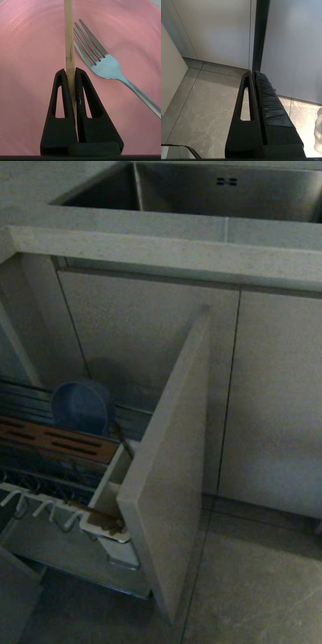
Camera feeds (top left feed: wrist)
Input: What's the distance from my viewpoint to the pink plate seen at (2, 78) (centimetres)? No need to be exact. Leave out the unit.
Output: 13
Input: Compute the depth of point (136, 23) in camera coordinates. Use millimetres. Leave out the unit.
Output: 161
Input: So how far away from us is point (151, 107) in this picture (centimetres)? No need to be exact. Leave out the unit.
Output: 14
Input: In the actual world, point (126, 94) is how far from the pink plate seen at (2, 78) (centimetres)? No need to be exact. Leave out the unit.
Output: 12
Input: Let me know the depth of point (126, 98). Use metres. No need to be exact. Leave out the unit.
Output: 0.15
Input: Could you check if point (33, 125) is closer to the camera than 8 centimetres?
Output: no
